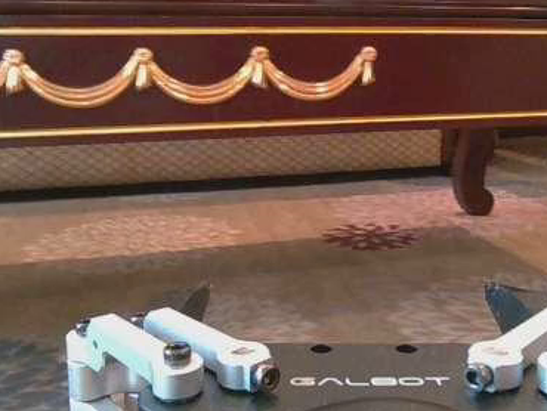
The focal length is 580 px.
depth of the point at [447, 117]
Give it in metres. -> 0.623 m
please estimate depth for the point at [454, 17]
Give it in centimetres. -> 59.5 cm
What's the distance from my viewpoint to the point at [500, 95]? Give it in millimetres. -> 628 mm
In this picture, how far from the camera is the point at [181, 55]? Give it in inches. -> 22.0 in
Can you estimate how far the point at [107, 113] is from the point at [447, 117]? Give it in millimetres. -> 356 mm
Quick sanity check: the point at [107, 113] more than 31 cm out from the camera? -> yes
